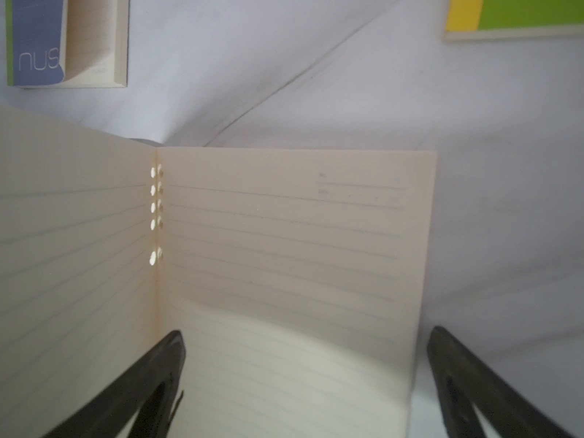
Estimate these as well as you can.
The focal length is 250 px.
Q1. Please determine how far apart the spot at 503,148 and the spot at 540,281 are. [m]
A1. about 0.04 metres

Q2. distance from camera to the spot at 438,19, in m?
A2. about 0.08 metres

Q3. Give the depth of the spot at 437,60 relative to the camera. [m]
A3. about 0.09 metres

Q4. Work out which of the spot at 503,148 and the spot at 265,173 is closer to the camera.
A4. the spot at 503,148

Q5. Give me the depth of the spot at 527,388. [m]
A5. about 0.08 metres

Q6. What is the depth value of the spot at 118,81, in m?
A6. about 0.16 metres

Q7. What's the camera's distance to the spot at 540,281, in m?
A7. about 0.08 metres

